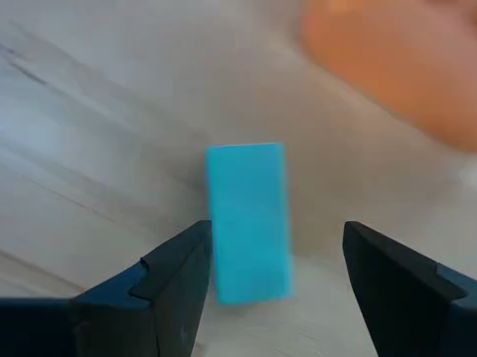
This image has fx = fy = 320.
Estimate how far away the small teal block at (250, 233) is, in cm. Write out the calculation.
True size: about 5.7 cm
Opposite edges: (244, 145), (255, 301)
Size in pixels = sqrt((255 - 244)^2 + (301 - 145)^2) = 156 px
Distance = focal length * true size / size in pixels = 320 * 5.7 / 156 = 11.7 cm
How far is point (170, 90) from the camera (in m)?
0.126
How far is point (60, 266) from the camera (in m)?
0.122
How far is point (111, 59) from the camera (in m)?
0.122
